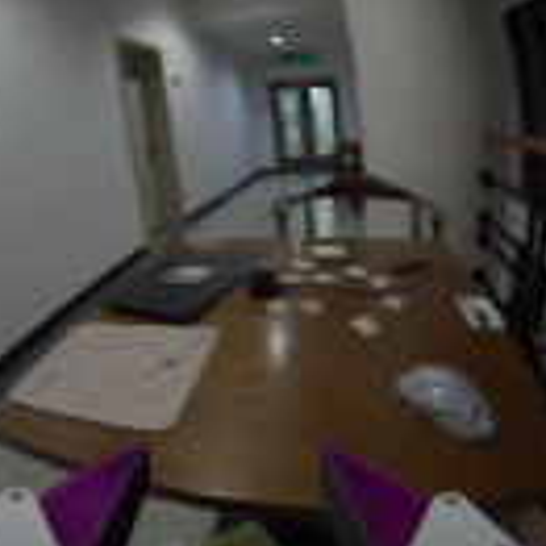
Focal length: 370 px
Tell which is farther away: the spot at pixel (281, 252) or the spot at pixel (310, 122).
The spot at pixel (310, 122)
the depth at the spot at pixel (122, 268)?
292.3 centimetres
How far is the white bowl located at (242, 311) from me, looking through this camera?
Not in the image
Does the mouse located at (448, 402) lie beyond 20 centimetres of the camera? Answer yes or no.
Yes
Do you have the worktop in sight? Answer yes or no.
Yes
